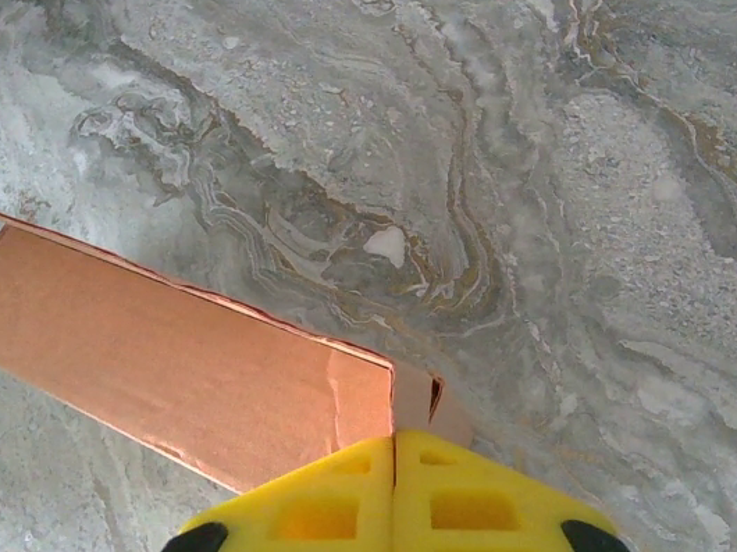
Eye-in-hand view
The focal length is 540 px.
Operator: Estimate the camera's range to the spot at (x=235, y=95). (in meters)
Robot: It's 0.317 meters away.
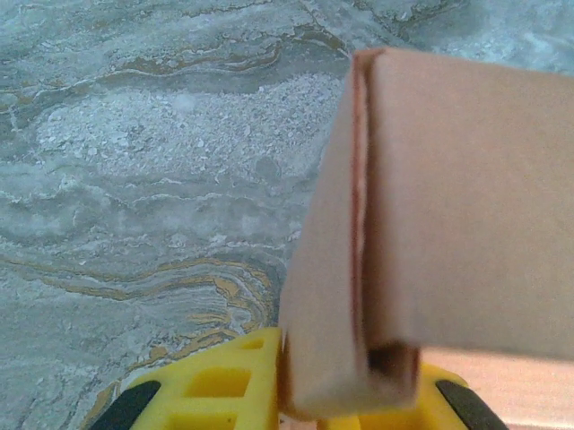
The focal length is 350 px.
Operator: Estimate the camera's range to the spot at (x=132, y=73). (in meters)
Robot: It's 0.176 meters away.
